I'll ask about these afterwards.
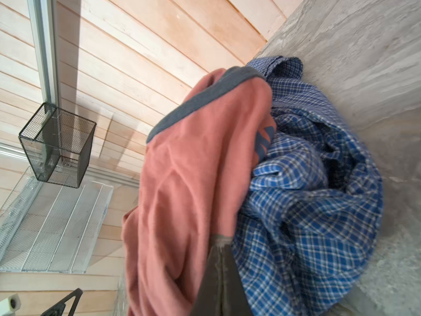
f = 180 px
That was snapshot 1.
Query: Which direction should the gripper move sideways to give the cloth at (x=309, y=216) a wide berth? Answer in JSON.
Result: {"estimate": "left"}
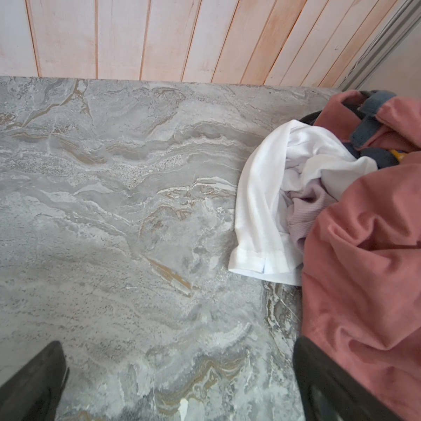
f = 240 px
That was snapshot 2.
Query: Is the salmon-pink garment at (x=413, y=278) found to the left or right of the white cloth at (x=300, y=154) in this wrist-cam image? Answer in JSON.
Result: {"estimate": "right"}
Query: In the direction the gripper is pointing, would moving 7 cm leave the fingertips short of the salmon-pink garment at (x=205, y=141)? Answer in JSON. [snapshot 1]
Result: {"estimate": false}
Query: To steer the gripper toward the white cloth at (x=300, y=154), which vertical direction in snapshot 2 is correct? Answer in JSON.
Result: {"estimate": "up"}
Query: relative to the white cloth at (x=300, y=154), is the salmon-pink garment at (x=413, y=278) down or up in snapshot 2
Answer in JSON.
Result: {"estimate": "down"}
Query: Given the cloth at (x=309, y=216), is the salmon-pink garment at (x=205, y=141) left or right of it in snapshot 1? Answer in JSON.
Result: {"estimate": "left"}
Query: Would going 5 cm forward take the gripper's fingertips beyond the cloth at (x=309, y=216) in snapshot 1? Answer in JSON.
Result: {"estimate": true}
